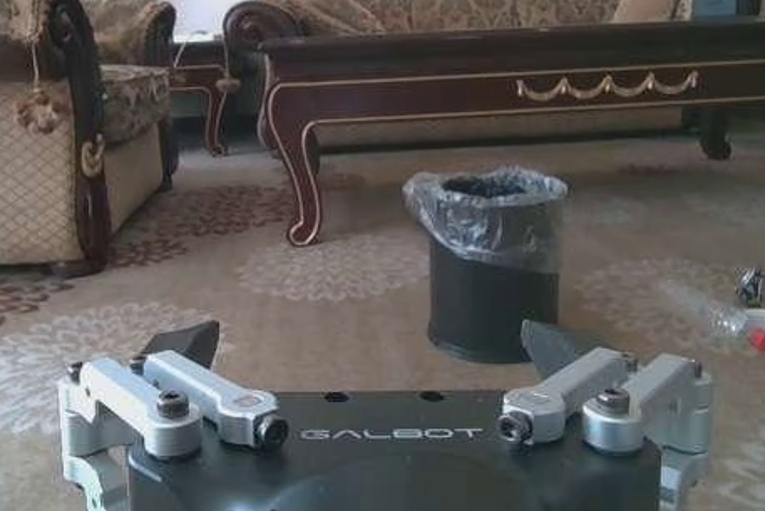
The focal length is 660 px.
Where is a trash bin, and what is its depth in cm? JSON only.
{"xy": [491, 262], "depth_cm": 99.5}
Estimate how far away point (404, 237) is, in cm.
170.8
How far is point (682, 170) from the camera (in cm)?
226.6
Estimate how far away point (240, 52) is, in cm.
282.6
